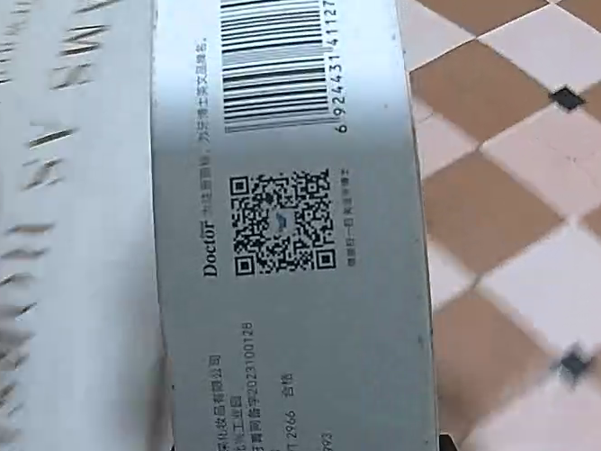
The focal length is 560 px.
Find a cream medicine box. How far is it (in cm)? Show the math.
Location: (284, 155)
Opposite edges: (172, 406), (433, 386)
Size in the image = √((433 − 172)² + (406 − 386)²) = 262 px
Physical size ≈ 4.5 cm
Distance from the camera = focal length × physical size / size in the image = 560 × 4.5 / 262 = 9.6 cm
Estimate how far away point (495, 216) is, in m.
0.222
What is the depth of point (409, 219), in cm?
9.0
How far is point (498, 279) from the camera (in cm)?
21.4
